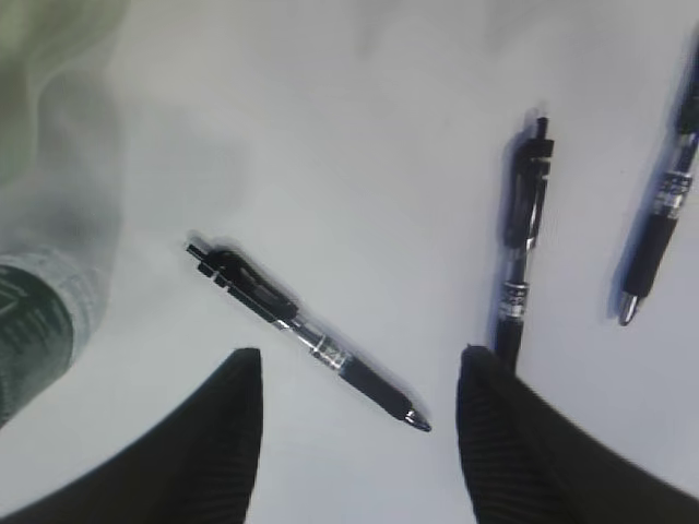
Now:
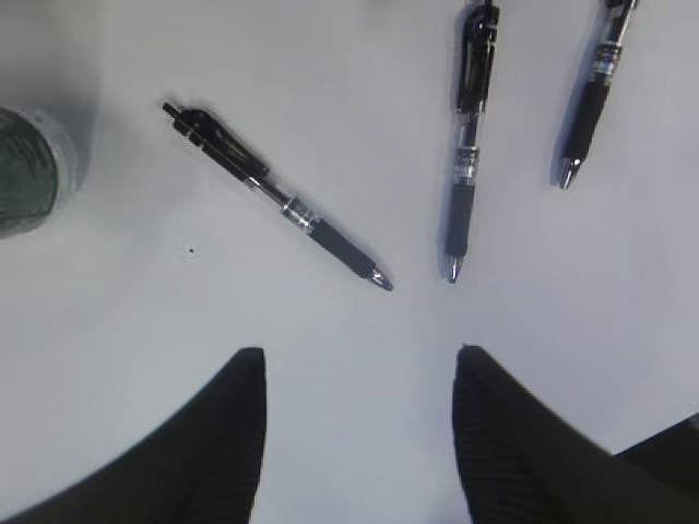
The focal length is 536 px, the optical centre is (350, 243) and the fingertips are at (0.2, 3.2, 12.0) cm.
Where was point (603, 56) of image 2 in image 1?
[671, 187]
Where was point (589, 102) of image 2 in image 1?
[653, 235]
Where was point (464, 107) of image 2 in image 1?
[512, 243]
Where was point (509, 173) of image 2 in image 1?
[561, 308]
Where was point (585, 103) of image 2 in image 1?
[649, 235]
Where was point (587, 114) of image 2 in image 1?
[650, 247]
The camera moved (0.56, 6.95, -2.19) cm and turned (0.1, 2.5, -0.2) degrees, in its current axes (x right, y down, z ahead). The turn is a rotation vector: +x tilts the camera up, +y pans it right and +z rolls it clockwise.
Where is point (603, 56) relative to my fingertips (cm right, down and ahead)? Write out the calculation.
Match in image 1: (671, 187)
Lens distortion: small
Corrected for the turn = (671, 187) rotated by (-0.1, -2.5, 0.2) degrees = (640, 190)
Disparity in y = 190 - 56 = 134 px
Pixels from centre = 190 - 243 = -53 px
Depth = (focal length * move down - pixels from centre * move ahead) / disparity = (536 * 6.95 - (-53) * (-2.19)) / 134 = (3725.2 - 116.07) / 134 = 3609.13 / 134 = 26.9 cm
Right of the camera: about 12.5 cm
Down from the camera: about -9.3 cm
Offset = (right, down, depth) - fingertips = (12.5, -9.3, 26.9) - (0.2, 3.2, 12.0) = (12.3, -12.5, 14.9) cm
Between the fingers? no
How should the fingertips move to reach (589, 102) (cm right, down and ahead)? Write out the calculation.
Match in image 1: (653, 235)
Lens distortion: small
Corrected for the turn = (653, 235) rotated by (-0.1, -2.5, 0.2) degrees = (623, 237)
Disparity in y = 237 - 102 = 135 px
Pixels from centre = 237 - 243 = -6 px
Depth = (focal length * move down - pixels from centre * move ahead) / disparity = (536 * 6.95 - (-6) * (-2.19)) / 135 = (3725.2 - 13.14) / 135 = 3712.06 / 135 = 27.5 cm
Right of the camera = (x - centre x) * depth / focal length = (589 - 350) * 27.5 / 536 = 12.3 cm
Down from the camera = (y - centre y) * depth / focal length = (102 - 243) * 27.5 / 536 = -7.2 cm
Offset = (right, down, depth) - fingertips = (12.3, -7.2, 27.5) - (0.2, 3.2, 12.0) = (12.1, -10.4, 15.5) cm
Between the fingers? no
